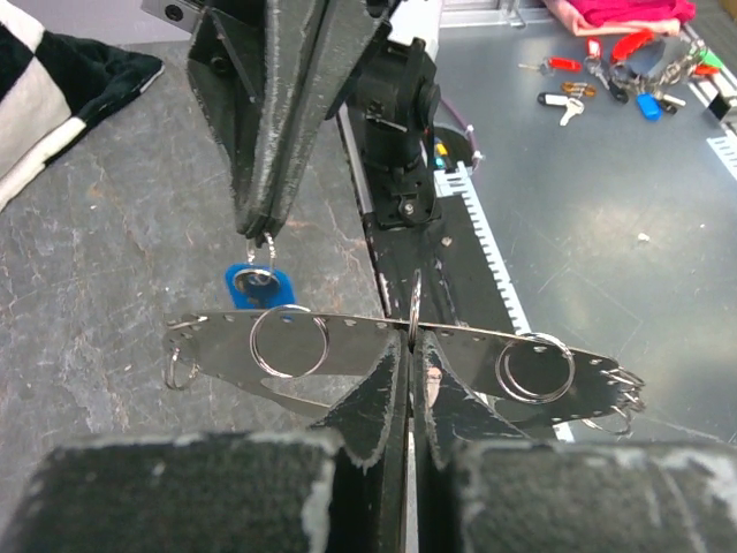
the point at (458, 37) camera distance	71.5 centimeters
distance between the point at (458, 37) and the point at (644, 377)	53.7 centimeters
3D distance between the point at (42, 145) and the point at (206, 198)	18.1 centimeters
depth order the point at (42, 145) vs the point at (644, 377) - farther	The point at (42, 145)
